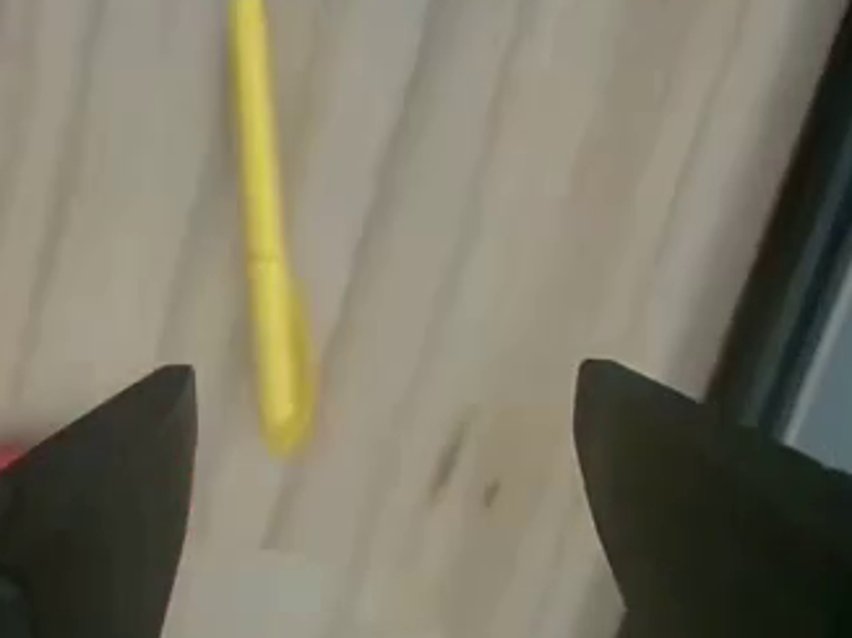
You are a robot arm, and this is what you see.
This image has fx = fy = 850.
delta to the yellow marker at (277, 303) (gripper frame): Left: 2.1 cm, then down: 4.6 cm, then forward: 13.3 cm
